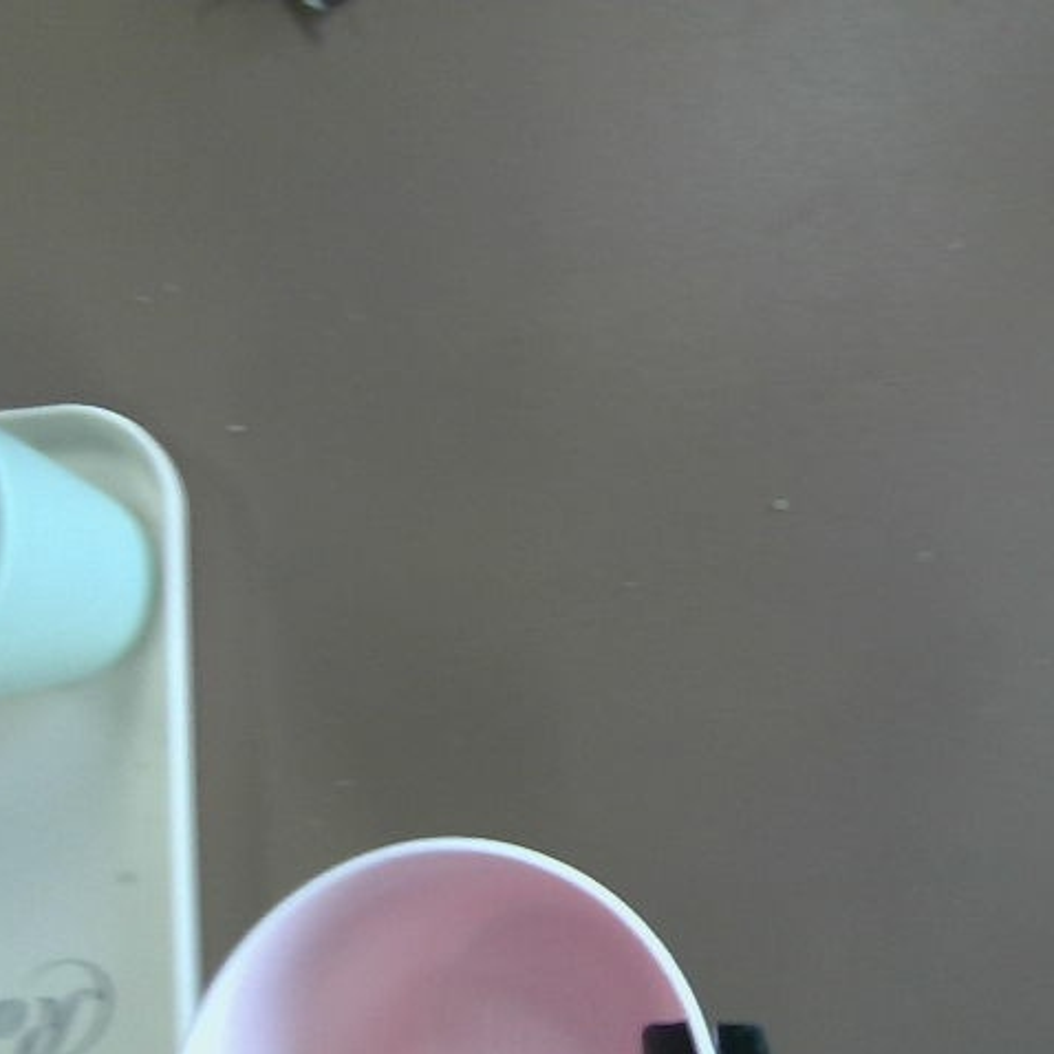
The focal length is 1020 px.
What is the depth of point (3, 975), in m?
0.277
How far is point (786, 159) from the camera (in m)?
0.300
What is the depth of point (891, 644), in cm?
27.5
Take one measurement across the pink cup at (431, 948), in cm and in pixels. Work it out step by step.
Actual size: about 7.6 cm
Edges: (237, 948), (664, 948)
Apparent size = 664 - 237 = 427 px
